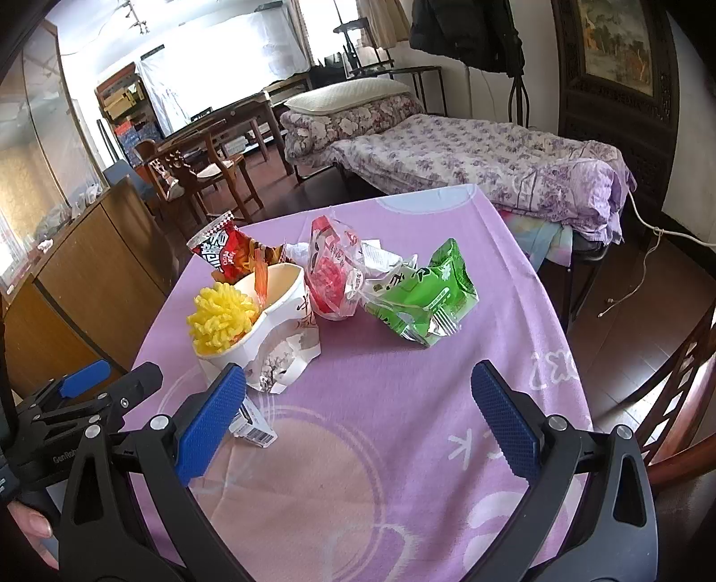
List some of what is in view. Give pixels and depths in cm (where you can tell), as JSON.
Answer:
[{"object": "clear red-printed wrapper", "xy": [334, 269]}, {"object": "dark chair", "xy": [680, 372]}, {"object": "green wrapper", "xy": [425, 296], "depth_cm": 17.9}, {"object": "cup", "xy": [278, 331], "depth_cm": 18.8}]

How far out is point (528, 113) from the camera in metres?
1.03

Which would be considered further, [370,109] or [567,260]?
[370,109]

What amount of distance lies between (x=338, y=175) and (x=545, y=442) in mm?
1892

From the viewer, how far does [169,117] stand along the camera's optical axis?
215.2 centimetres

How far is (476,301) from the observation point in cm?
20.3

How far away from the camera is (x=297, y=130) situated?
127.9 cm

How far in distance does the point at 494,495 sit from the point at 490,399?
10.0 centimetres

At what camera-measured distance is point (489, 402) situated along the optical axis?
8.8 cm

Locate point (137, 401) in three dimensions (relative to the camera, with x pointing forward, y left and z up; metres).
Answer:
(0.105, 0.122, -0.063)

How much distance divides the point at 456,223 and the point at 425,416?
0.747ft

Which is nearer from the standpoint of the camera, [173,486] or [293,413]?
[173,486]

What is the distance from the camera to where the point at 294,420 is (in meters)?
0.19

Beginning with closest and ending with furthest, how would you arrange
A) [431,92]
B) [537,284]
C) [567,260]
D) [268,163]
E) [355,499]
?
[355,499] < [537,284] < [567,260] < [431,92] < [268,163]

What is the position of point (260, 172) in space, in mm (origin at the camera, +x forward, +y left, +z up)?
(2334, 938, 1088)

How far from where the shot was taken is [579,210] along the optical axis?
17.71 inches

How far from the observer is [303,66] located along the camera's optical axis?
8.375 ft

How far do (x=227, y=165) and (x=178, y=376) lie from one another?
1273 millimetres
